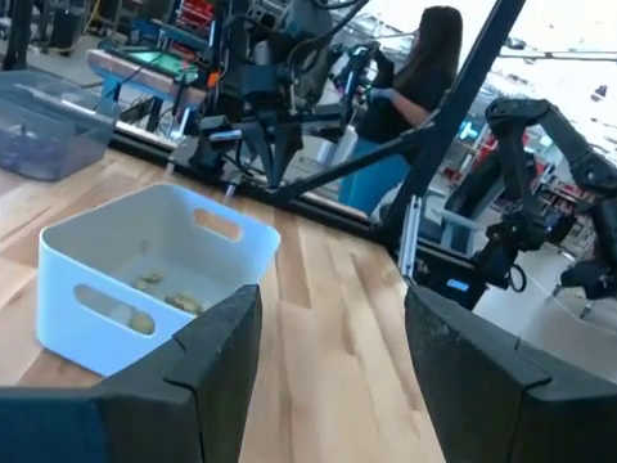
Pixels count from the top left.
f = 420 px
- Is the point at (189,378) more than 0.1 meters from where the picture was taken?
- no
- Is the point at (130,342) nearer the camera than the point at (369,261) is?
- yes
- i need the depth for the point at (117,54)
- approximately 1.65 meters
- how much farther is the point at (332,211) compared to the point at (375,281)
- approximately 0.17 meters
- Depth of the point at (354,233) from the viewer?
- approximately 0.79 meters
